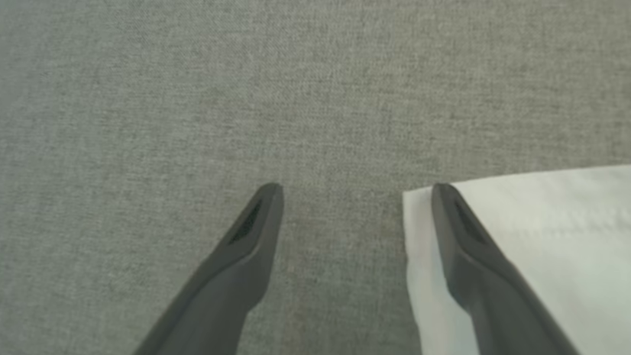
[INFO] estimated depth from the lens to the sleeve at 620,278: 0.092 m
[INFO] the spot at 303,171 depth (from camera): 0.121 m
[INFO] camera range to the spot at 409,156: 0.114 m
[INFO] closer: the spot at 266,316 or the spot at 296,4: The spot at 266,316
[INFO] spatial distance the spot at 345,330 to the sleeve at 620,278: 0.076 m
